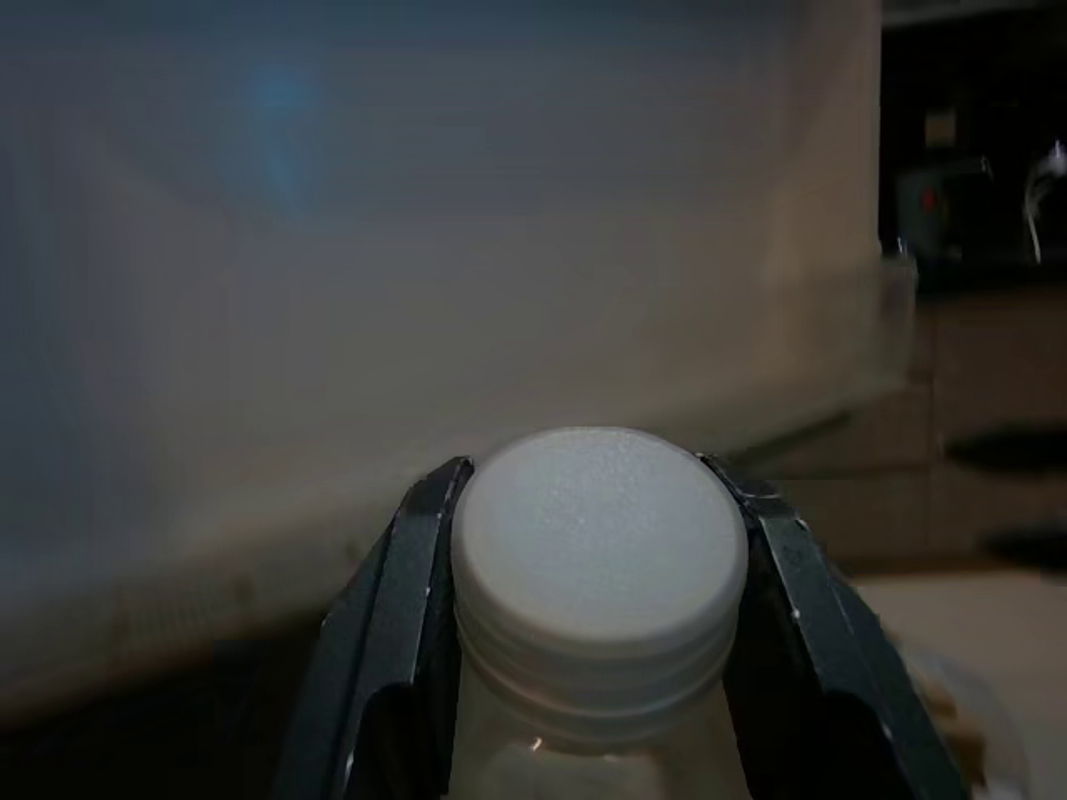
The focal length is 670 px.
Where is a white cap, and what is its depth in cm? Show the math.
Position in the image: (599, 535)
Endpoints: (600, 429), (600, 749)
Apparent span = 749 - 429 = 320 px
True span ≈ 3.9 cm
Depth = focal length * true span / apparent span = 670 * 3.9 / 320 = 8.2 cm
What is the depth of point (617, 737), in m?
0.07
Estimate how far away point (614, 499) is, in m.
0.08
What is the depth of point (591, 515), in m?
0.08
